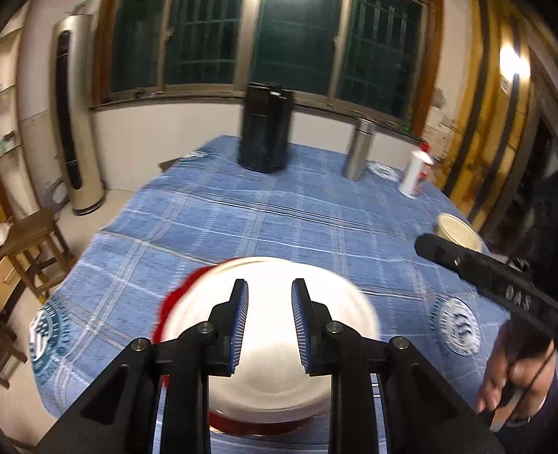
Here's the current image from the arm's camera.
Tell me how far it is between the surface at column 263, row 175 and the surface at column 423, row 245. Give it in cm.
47.2cm

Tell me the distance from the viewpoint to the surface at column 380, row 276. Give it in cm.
34.3cm

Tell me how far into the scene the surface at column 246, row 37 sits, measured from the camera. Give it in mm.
1093mm

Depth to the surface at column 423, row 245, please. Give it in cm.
14.3cm

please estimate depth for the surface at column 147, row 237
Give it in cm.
31.8cm

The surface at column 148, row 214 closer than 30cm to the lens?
No

